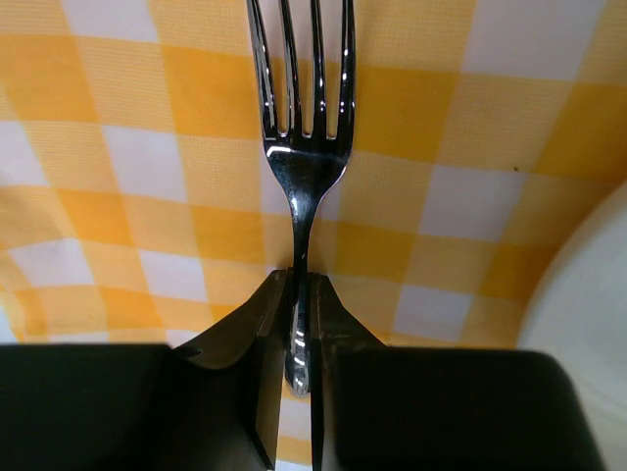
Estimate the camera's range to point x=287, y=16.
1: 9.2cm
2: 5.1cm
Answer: 1
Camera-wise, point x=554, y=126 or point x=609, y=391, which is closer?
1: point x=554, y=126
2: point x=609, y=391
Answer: 1
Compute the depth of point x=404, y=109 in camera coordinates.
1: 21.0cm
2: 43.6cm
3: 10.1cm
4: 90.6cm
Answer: 3
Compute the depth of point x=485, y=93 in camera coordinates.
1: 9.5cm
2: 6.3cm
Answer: 1
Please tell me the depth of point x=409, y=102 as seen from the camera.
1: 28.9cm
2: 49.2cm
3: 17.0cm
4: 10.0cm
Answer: 4
